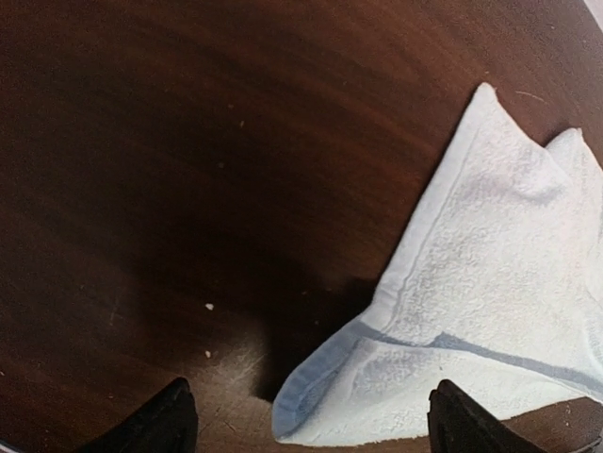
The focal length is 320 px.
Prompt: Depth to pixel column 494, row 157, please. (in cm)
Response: 17.8 cm

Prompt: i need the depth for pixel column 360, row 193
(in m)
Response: 0.150 m

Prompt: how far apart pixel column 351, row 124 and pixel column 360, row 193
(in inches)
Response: 1.3 in

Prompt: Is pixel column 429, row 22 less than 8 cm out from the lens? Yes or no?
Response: No

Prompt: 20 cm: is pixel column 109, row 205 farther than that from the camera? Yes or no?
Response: No

